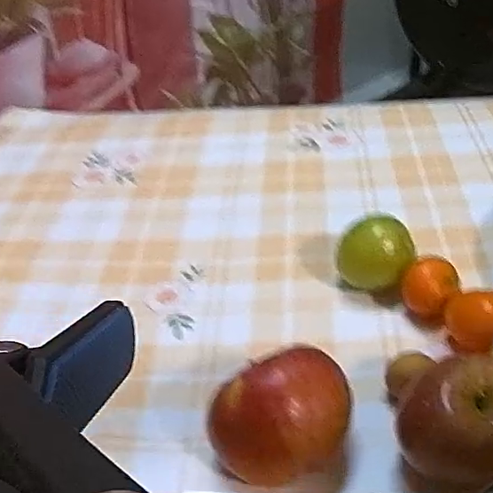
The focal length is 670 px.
Making a collage where they overlap and the real depth order is kept, which of the red apple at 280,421 or the green fruit at 373,249 goes in front?
the red apple

Should the camera swing right or left to bring the green fruit at 373,249 toward the centre of the view?
right

With x increasing to the right across the image, is the x-coordinate of the green fruit at 373,249 less than that of the red apple?
no

Suppose a cable pulls the green fruit at 373,249 and the red apple toward the lens at the same speed. Does the red apple arrive first?
yes

In top-left-origin pixel coordinates, is the y of the red apple minus the y of the green fruit at 373,249 positive or negative?
positive

